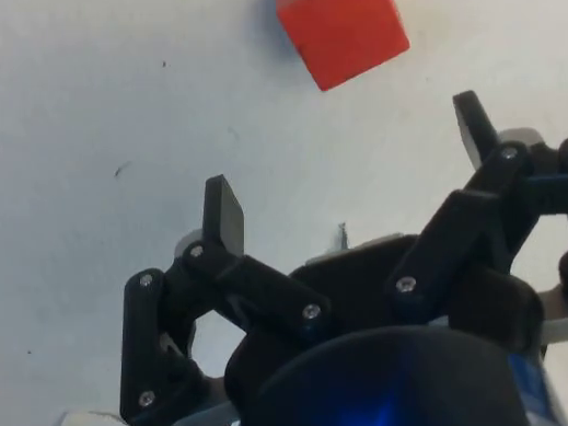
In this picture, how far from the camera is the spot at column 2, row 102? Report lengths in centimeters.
The spot at column 2, row 102 sits about 39.6 centimeters away.
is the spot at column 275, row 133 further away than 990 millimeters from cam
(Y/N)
N
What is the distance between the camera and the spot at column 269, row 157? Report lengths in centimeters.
Approximately 42.6 centimeters.
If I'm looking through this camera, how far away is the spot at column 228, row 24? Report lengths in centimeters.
Close to 36.8 centimeters.
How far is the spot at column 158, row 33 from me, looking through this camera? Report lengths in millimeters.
I'd estimate 370 millimeters.
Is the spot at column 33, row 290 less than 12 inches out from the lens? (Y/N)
N
